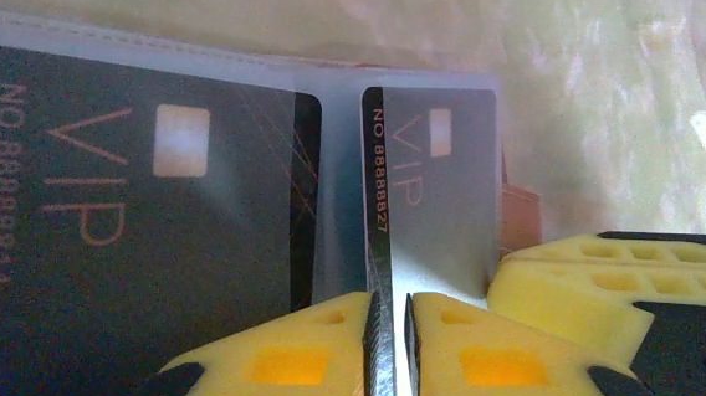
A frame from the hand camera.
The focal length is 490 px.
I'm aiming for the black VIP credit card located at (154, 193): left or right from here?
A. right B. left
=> B
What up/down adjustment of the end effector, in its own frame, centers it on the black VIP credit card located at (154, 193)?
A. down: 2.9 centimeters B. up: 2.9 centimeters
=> B
